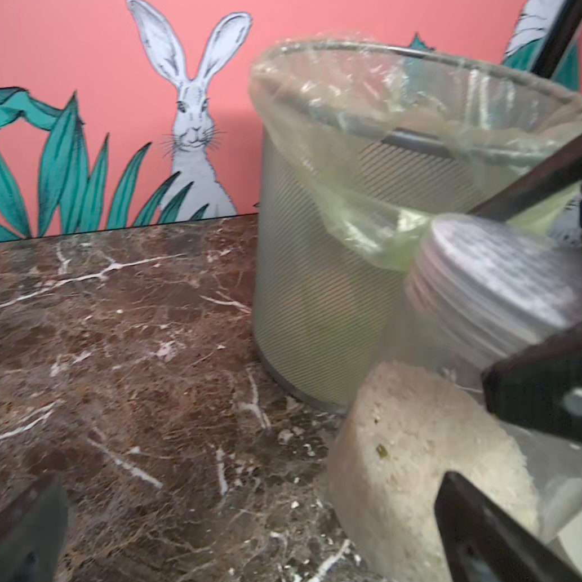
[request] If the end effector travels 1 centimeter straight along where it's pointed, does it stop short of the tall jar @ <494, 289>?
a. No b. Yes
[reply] b. Yes
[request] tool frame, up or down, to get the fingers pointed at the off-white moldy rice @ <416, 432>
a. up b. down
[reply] b. down
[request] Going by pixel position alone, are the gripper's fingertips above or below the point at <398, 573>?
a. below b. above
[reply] b. above
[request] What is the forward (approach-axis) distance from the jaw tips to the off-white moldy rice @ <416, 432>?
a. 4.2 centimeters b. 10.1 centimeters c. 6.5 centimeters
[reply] a. 4.2 centimeters
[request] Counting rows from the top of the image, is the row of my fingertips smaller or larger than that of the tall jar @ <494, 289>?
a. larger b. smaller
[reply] a. larger
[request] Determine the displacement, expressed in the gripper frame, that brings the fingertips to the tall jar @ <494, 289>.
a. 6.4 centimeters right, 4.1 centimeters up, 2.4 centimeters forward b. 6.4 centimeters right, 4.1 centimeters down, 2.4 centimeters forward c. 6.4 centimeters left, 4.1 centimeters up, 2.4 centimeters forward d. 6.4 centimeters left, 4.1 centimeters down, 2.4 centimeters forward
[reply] a. 6.4 centimeters right, 4.1 centimeters up, 2.4 centimeters forward
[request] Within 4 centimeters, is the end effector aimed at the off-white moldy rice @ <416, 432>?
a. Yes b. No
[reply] b. No
